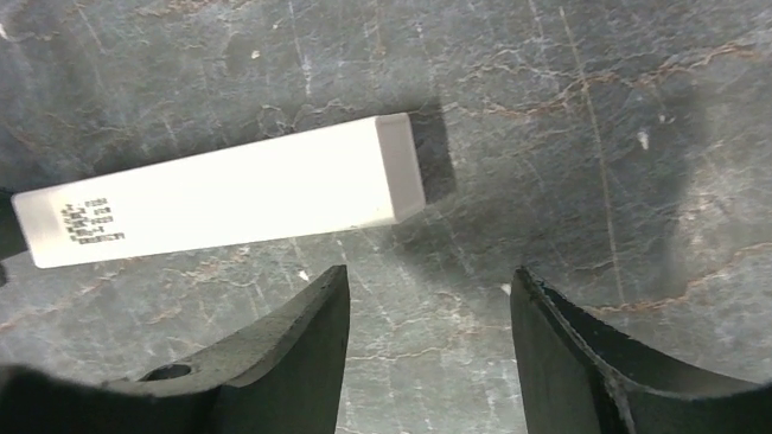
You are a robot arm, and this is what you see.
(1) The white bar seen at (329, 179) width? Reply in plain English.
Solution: Measured across, the white bar seen at (329, 179) comes to 0.028 m.
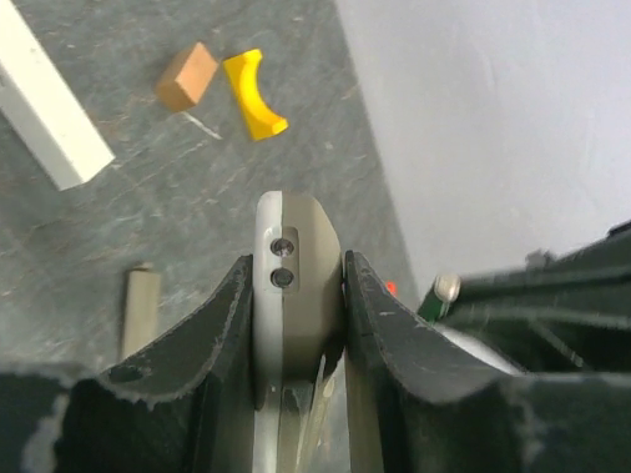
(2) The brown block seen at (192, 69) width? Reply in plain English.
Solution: Measured across, the brown block seen at (192, 69) comes to 0.030 m.
